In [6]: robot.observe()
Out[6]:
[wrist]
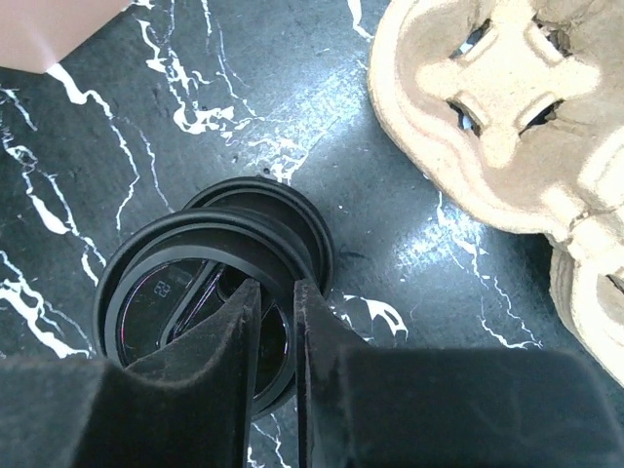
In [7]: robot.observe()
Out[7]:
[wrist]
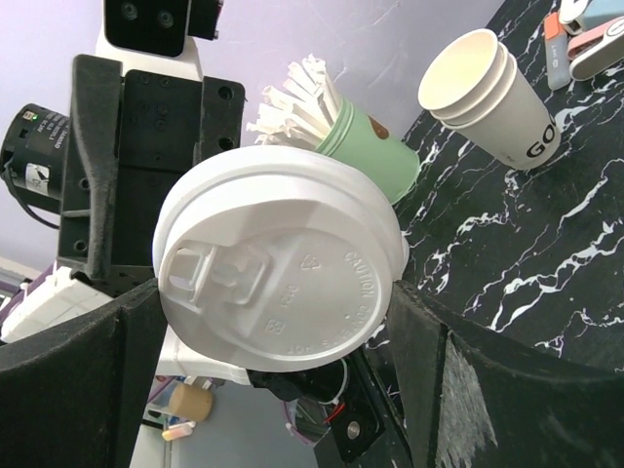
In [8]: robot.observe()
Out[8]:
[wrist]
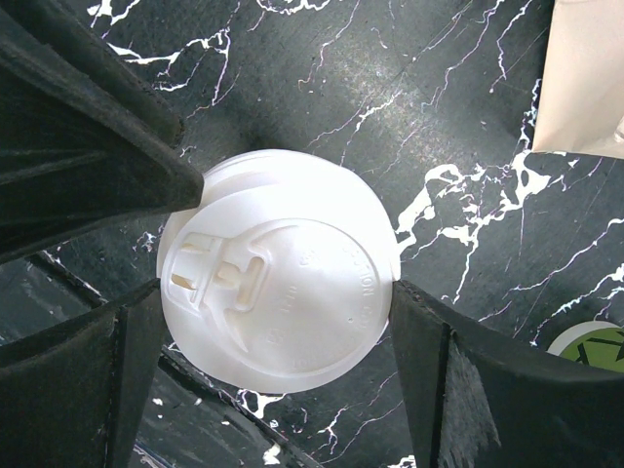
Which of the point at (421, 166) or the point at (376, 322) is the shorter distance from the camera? point at (376, 322)
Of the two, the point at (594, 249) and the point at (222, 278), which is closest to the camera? point at (222, 278)
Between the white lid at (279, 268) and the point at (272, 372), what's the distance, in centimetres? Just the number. 3.9
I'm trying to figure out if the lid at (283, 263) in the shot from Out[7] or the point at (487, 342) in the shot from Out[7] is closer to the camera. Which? point at (487, 342) in the shot from Out[7]
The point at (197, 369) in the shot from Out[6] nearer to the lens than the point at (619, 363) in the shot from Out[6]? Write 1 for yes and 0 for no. 1
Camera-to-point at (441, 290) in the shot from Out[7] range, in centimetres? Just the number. 49.8
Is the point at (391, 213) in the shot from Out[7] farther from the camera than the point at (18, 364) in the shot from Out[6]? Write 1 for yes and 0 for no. 1
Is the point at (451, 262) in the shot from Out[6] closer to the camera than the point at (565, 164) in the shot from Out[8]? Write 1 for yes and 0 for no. 1
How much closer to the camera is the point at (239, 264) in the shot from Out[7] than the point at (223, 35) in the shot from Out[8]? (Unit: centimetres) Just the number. 9.7
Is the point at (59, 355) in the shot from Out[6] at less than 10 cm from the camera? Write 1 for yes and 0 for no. 0
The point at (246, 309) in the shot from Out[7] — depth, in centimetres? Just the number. 14.3
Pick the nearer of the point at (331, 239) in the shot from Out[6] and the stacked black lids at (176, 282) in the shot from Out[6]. stacked black lids at (176, 282) in the shot from Out[6]
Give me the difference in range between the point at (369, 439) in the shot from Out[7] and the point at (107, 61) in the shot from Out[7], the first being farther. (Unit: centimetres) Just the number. 28.0
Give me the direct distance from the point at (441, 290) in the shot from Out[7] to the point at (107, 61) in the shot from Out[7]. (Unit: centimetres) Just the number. 41.7
